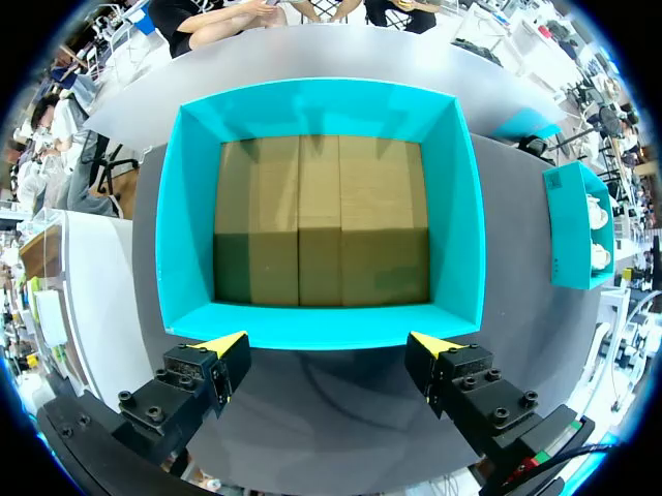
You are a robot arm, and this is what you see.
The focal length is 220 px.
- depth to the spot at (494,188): 0.339m
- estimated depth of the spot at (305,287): 0.331m
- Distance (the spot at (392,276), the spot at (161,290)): 0.322m
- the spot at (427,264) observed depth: 0.333m
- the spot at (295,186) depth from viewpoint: 0.330m
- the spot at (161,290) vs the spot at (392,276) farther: The spot at (392,276)
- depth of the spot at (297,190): 0.330m
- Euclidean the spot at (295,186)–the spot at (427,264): 0.247m
